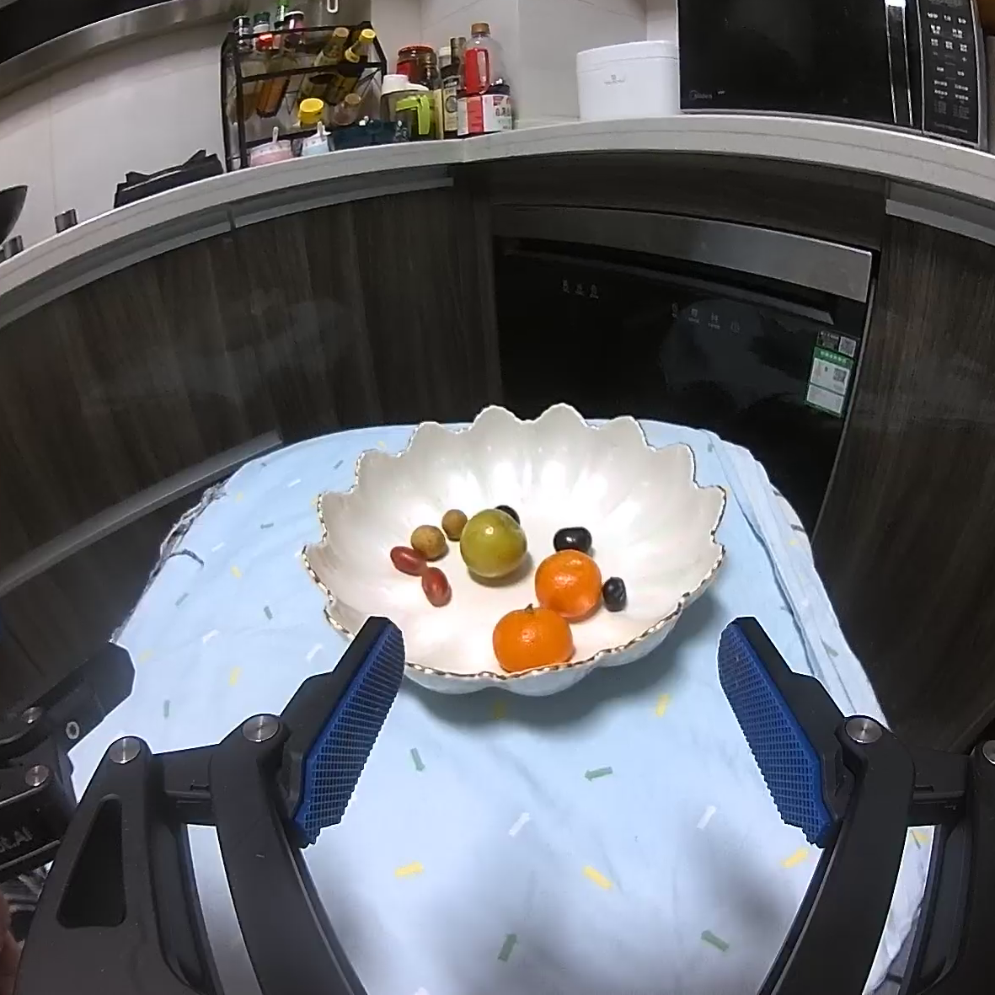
Looking at the blueberry at pixel (617, 597) and the orange at pixel (532, 635), the one further back is the blueberry.
A grasp on the yellow-green fruit at pixel (490, 540) requires a jaw opening of about 5 centimetres.
The camera depth at the white scalloped bowl is 45 centimetres.
